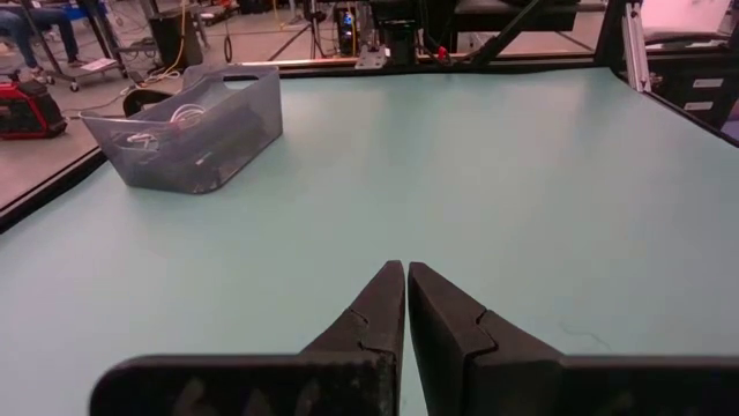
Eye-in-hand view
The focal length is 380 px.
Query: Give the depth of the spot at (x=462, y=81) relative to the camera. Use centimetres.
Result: Approximately 68.6 centimetres.
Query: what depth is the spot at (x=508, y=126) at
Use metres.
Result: It's roughly 0.516 metres from the lens.
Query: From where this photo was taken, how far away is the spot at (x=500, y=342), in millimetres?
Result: 62 millimetres or so.
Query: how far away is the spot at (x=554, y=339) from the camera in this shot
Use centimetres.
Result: About 23.9 centimetres from the camera.
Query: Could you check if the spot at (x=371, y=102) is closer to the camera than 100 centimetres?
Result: yes
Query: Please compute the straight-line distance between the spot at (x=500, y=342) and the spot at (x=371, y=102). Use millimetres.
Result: Just about 597 millimetres.
